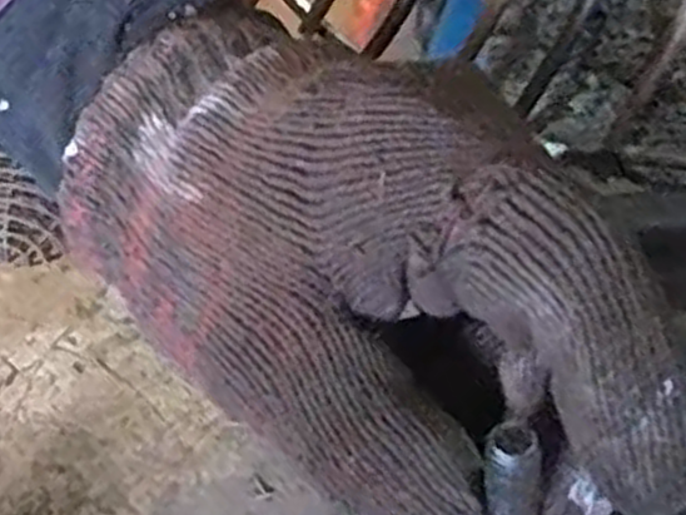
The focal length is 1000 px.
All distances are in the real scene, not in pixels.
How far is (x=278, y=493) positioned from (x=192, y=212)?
1.013 meters

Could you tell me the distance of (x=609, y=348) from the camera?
16.8cm

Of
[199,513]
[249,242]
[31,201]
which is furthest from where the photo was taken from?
[31,201]

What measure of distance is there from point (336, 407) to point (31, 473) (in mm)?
1060

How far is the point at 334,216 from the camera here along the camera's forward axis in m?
0.187

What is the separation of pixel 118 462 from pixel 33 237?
340 millimetres

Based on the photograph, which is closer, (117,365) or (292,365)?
(292,365)

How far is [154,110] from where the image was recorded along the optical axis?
0.216 metres

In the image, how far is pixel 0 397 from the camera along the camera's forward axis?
1.221 meters

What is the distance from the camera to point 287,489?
1175 millimetres

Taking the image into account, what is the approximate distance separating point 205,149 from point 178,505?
101.8 cm

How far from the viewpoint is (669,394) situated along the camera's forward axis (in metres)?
0.169

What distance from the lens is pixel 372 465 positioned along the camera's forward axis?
0.631 feet

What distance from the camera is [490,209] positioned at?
173mm

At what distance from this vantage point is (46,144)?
240mm

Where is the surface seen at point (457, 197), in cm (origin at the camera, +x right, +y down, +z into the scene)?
(2.0, -1.0, 17.5)

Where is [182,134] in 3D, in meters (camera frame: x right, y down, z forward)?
(-0.033, -0.026, 0.206)

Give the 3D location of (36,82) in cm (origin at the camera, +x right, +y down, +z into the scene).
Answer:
(-7.4, -4.2, 23.7)

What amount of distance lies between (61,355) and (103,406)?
9.6 cm

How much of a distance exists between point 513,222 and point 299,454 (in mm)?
64

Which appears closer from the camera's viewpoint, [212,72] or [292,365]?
[292,365]

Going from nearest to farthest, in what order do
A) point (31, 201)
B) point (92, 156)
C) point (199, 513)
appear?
point (92, 156), point (199, 513), point (31, 201)
